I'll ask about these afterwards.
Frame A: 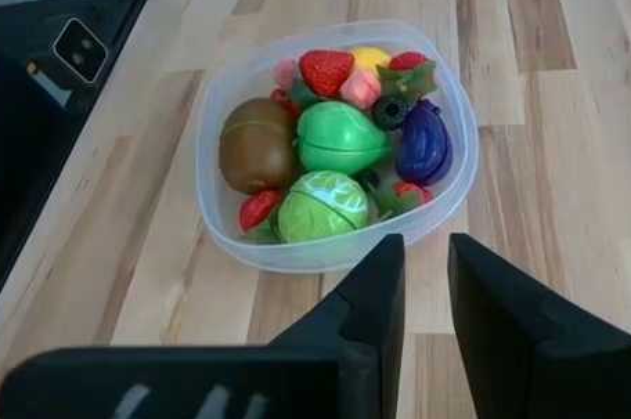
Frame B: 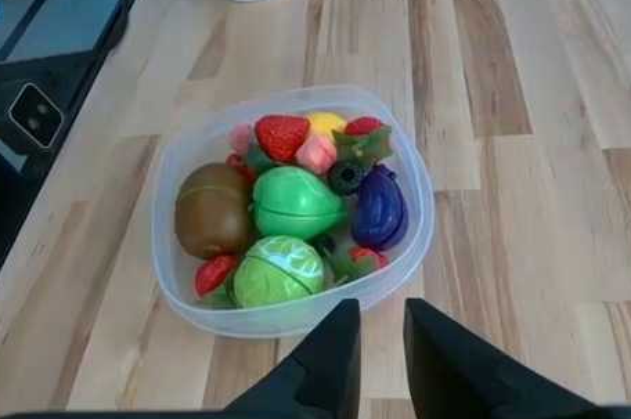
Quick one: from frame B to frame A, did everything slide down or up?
Up.

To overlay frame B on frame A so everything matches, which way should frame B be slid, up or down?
Up.

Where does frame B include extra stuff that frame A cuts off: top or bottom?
Top.

